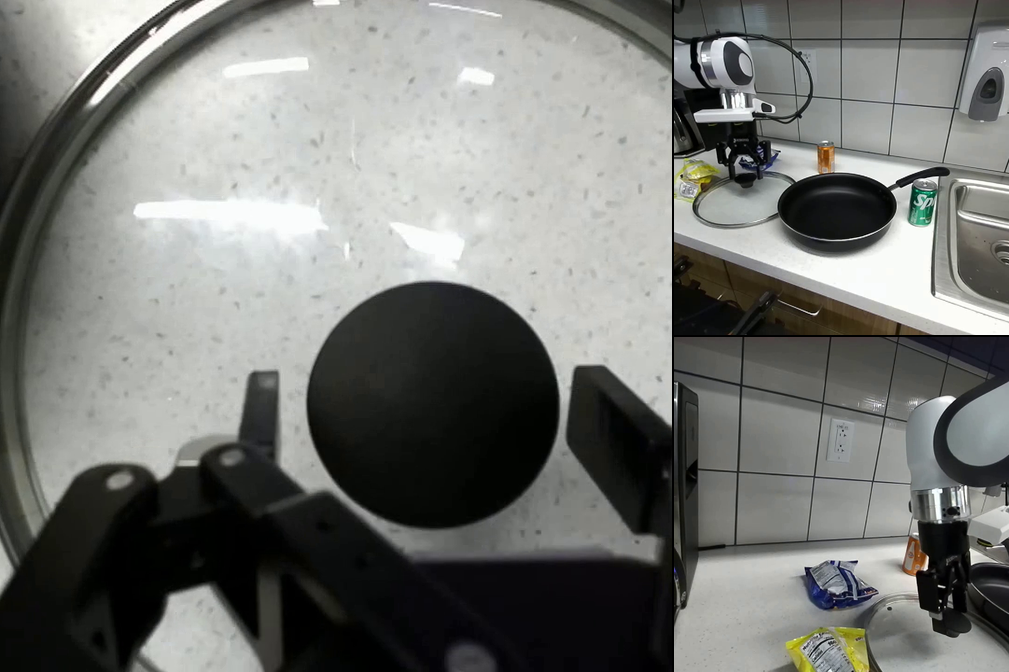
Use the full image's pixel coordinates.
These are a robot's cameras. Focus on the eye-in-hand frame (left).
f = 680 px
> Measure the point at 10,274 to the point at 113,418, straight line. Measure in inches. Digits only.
2.3
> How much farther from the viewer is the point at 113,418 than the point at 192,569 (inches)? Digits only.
4.4
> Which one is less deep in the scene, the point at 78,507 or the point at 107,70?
point at 78,507
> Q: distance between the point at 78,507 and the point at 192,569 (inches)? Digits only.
0.9
